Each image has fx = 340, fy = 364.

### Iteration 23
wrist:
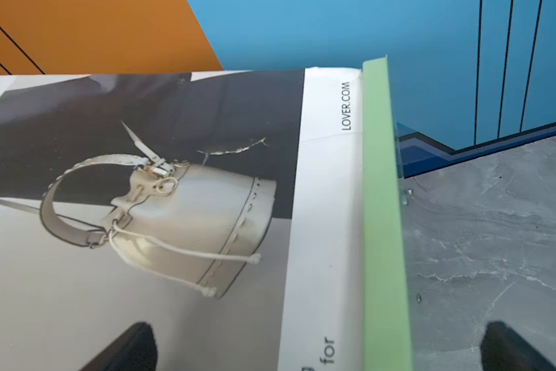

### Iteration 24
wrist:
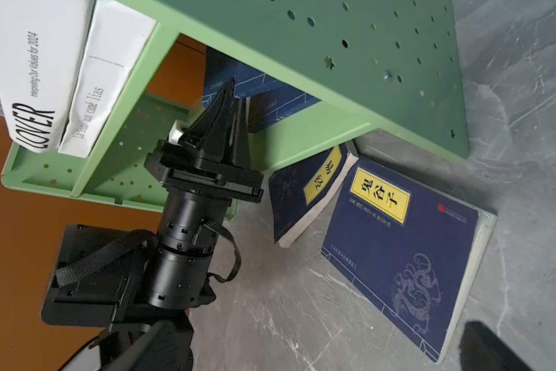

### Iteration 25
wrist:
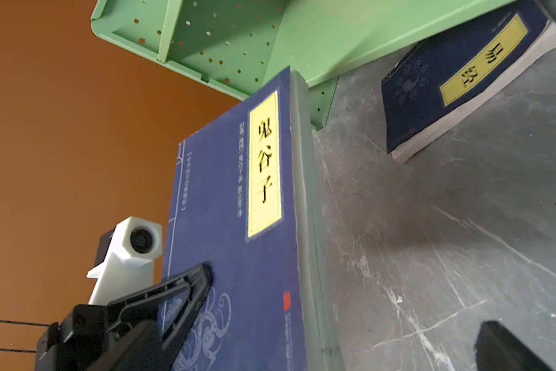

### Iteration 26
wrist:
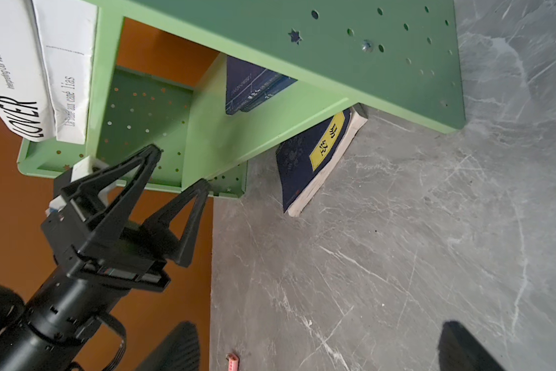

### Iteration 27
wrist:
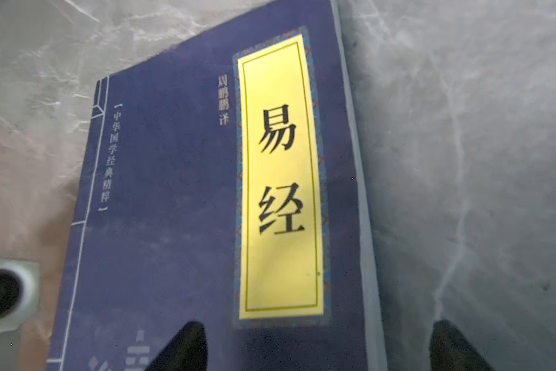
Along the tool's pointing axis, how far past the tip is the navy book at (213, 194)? 4.9 cm.
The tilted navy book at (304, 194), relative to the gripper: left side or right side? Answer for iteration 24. Left.
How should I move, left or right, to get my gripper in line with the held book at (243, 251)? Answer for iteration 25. Left.
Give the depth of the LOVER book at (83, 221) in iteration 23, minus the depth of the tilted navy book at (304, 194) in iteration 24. -35.6 cm.
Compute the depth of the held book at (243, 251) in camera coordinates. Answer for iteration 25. 19.8 cm.
